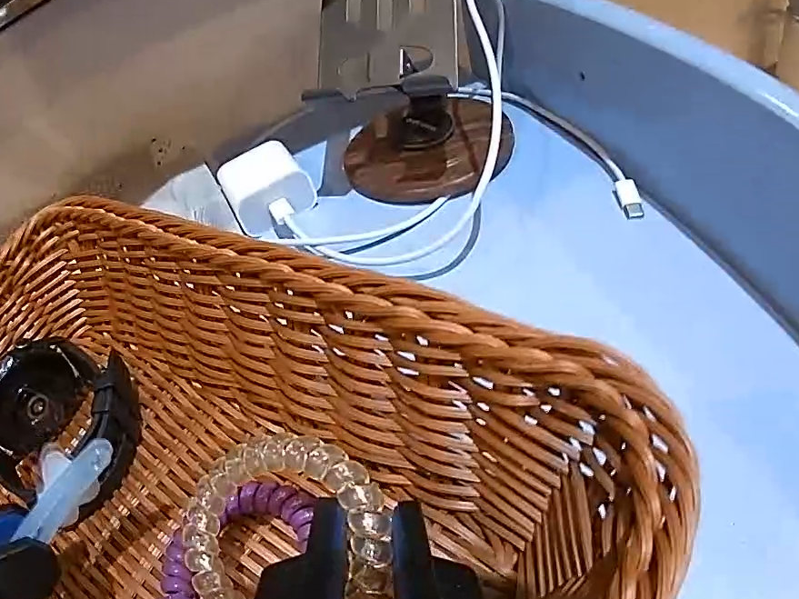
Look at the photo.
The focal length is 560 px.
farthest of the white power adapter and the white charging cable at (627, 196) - The white power adapter.
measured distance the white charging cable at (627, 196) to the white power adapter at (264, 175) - 180 millimetres.
